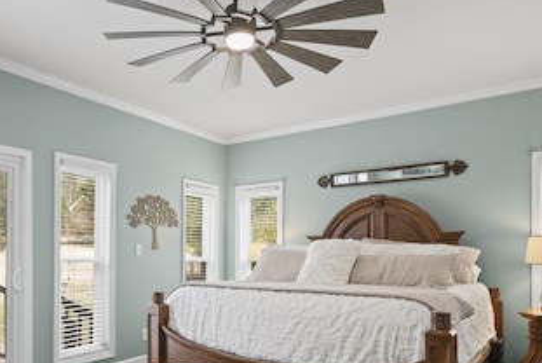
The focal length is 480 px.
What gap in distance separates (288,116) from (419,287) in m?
2.48

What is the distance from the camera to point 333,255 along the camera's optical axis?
421 cm

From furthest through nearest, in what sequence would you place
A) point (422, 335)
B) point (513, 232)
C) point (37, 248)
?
point (513, 232) → point (37, 248) → point (422, 335)

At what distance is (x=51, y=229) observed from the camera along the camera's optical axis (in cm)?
390

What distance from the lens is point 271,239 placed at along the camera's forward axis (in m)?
5.90

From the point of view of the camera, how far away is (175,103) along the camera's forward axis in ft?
16.0

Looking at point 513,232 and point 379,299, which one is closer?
point 379,299

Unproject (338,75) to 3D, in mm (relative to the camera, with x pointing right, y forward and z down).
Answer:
(536, 4340, -850)

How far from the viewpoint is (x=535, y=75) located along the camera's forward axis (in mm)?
4570

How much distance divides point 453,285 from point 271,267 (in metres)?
1.51

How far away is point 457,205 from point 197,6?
311 centimetres

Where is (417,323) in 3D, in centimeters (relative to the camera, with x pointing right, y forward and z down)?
(73, 247, 73)

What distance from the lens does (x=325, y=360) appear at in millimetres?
2634

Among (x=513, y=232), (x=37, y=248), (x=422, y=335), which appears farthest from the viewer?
(x=513, y=232)

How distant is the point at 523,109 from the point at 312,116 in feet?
6.36

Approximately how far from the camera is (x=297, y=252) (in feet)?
14.8

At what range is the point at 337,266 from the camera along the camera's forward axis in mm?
4062

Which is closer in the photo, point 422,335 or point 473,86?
point 422,335

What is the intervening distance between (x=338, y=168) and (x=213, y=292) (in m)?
2.76

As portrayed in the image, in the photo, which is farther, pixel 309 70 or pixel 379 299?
pixel 309 70

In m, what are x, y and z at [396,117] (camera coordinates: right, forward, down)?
(1.24, 5.30, -0.60)

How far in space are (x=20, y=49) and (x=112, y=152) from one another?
1317mm

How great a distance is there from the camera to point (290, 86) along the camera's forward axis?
456 centimetres
